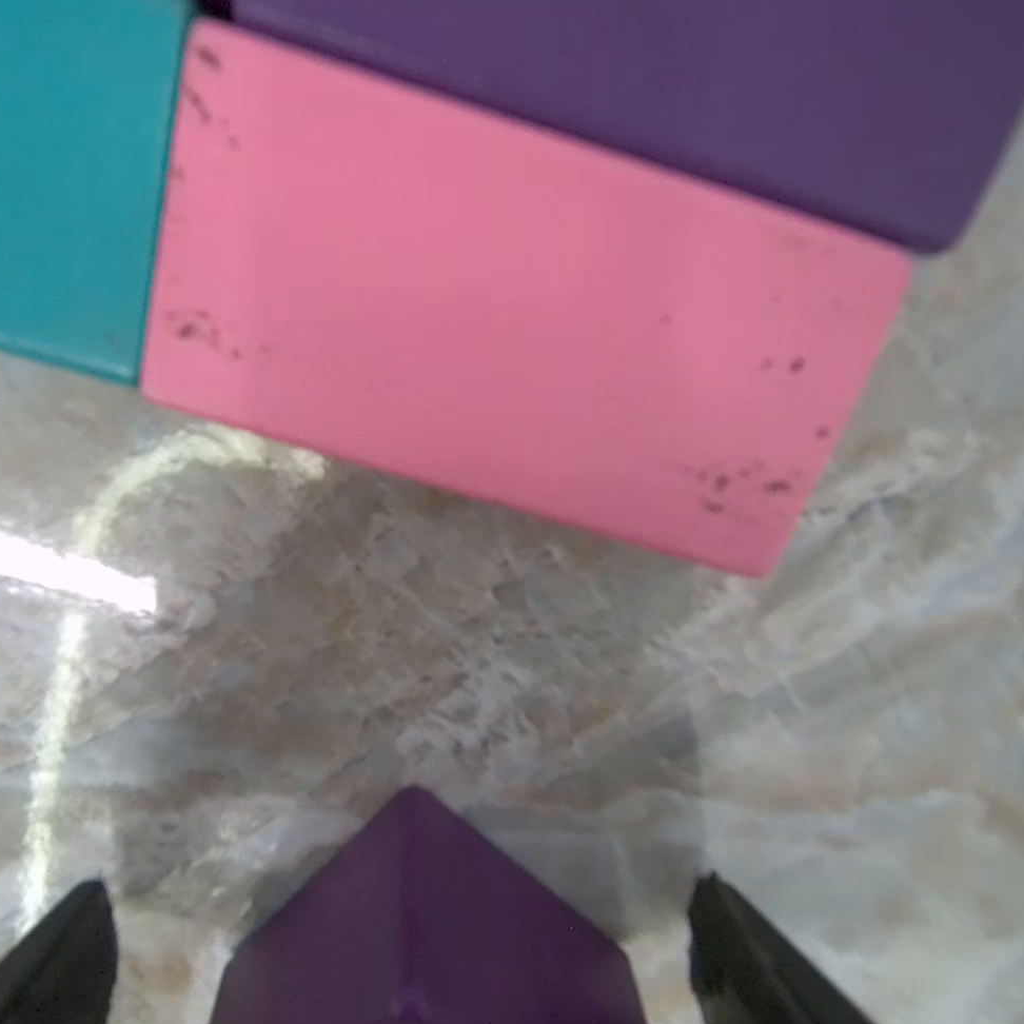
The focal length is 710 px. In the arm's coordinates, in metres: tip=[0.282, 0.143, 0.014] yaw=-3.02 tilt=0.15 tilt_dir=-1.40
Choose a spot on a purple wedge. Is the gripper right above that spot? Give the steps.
Purple wedge: at (421, 986)
Where the gripper would land: (417, 918)
Offset right in the picture ≈ 0.000 m
Offset up in the picture ≈ 0.016 m (measured in the arm's xy plane; from this camera angle, the point appears below the landing spot)
Picture right, in the arm's axes = (cos(yaw), sin(yaw)) = (cos(-3.02), sin(-3.02)) = (-0.993, -0.121)
Picture up, in the arm's axes = (-sin(yaw), cos(yaw)) = (0.121, -0.993)
Move = offset right × picture right + offset up × picture up = 0.000 × (-0.993, -0.121) + 0.016 × (0.121, -0.993) = (0.002, -0.016) m
Goal = tip + move = (0.282, 0.143) + (0.002, -0.016) = (0.284, 0.127) m
Distance to move = √(0.002² + (-0.016)²) = 0.016 m
Lined up (within 0.02 m)? 0.016 < 0.02, so yes
